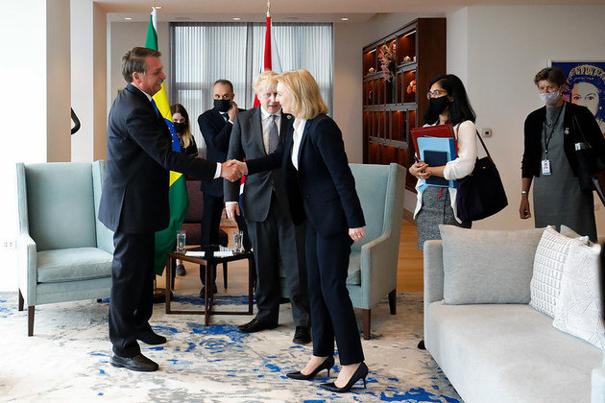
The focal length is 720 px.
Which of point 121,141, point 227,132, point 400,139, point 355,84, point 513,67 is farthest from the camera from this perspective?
point 355,84

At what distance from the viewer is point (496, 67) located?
7.66 m

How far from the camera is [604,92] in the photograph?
25.0ft

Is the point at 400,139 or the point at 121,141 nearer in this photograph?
the point at 121,141

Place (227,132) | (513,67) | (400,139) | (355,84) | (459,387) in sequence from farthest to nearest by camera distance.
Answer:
1. (355,84)
2. (400,139)
3. (513,67)
4. (227,132)
5. (459,387)

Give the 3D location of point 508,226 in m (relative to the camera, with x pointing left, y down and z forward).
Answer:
(-2.23, 0.28, 7.76)

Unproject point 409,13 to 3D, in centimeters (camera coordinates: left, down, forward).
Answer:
(-140, -245, 934)

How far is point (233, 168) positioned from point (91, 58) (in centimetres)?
444

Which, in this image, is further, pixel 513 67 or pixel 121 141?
pixel 513 67

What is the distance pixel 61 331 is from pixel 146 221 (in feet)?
4.09

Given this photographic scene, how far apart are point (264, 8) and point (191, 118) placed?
5.06m

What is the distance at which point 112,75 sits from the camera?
12.3m

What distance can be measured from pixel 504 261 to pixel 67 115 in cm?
410

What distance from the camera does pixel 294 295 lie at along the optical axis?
436cm

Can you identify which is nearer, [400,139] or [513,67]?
[513,67]

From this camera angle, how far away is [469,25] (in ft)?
25.0

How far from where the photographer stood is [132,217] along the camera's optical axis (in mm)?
3598

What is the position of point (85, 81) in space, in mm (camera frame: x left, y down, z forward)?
(2314, -1288, 7656)

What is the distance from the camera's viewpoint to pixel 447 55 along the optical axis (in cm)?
852

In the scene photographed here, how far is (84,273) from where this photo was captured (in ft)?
14.4

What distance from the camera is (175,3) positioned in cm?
769

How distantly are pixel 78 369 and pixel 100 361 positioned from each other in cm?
16

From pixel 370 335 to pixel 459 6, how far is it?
15.1 feet
